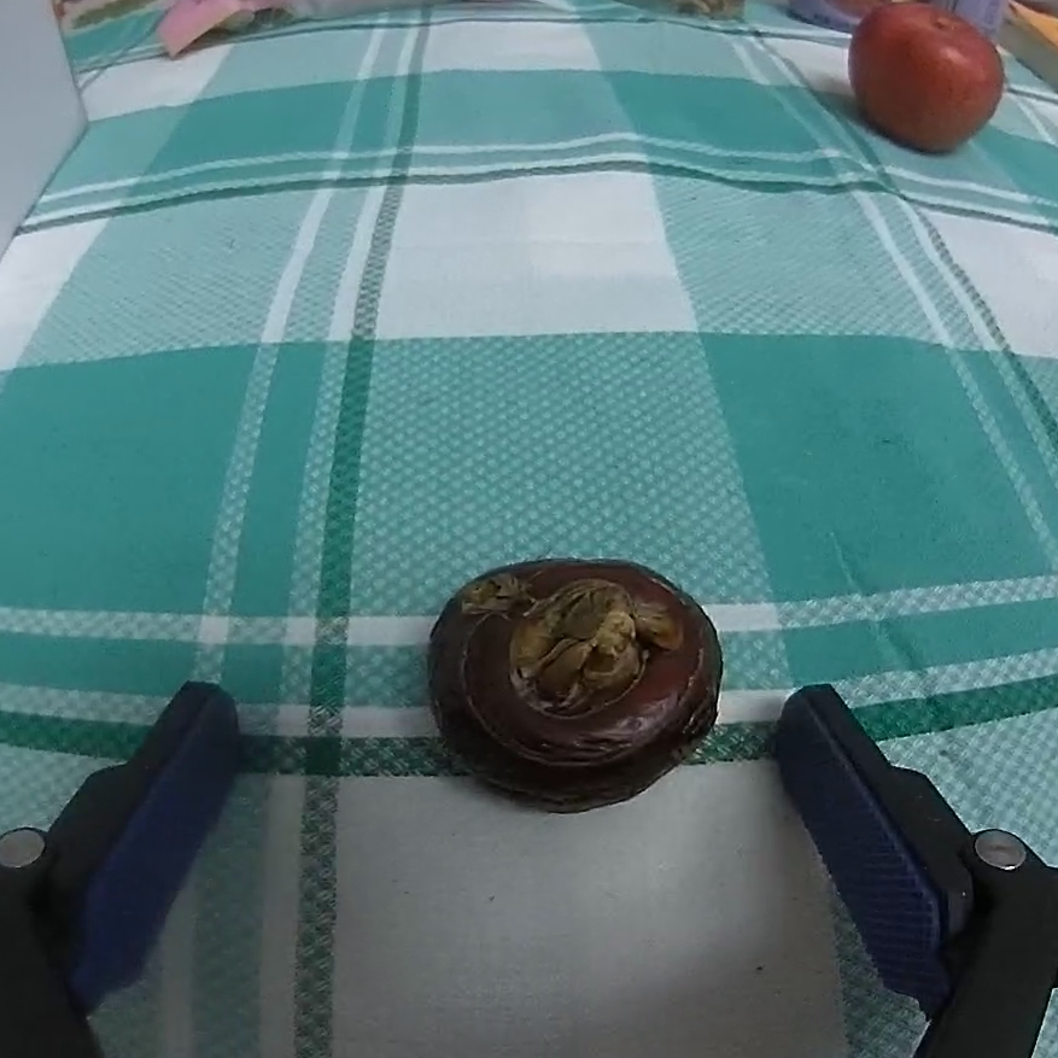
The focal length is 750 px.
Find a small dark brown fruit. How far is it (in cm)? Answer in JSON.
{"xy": [576, 676], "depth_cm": 9.9}
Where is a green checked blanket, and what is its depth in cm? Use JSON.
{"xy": [355, 316], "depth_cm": 17.6}
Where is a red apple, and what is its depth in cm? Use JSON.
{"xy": [924, 77], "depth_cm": 21.9}
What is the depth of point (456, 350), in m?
0.168
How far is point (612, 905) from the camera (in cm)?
9.7
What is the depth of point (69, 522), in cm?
13.9
